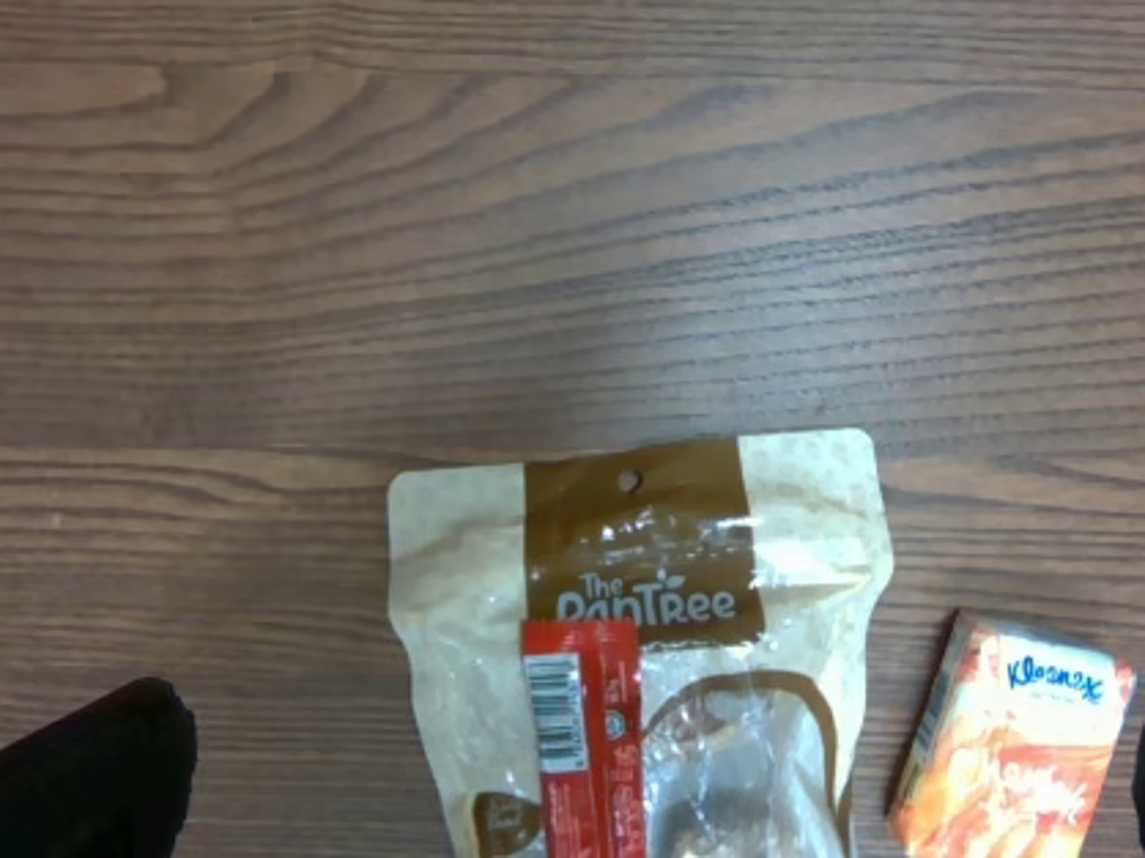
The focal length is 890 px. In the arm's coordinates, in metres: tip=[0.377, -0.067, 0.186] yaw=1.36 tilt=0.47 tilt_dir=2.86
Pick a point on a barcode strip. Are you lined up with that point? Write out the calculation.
Barcode strip: pixel (551, 670)
Where the gripper would land: (627, 535)
Error right in the picture: about -0.021 m
Error up in the picture: about -0.036 m
Picture right, in the arm's axes = (cos(yaw), sin(yaw)) = (cos(1.36), sin(1.36)) = (0.209, 0.978)
Picture up, in the arm's axes = (-sin(yaw), cos(yaw)) = (-0.978, 0.209)
Move = error right * picture right + error up * picture up = -0.021 * (0.209, 0.978) + (-0.036) * (-0.978, 0.209) = (0.031, -0.028) m
Target = tip + move = (0.377, -0.067) + (0.031, -0.028) = (0.408, -0.095) m
Distance to move = sqrt(0.031^2 + (-0.028)^2) = 0.042 m
Lined up (within 0.02 m)? 0.042 >= 0.02, so no
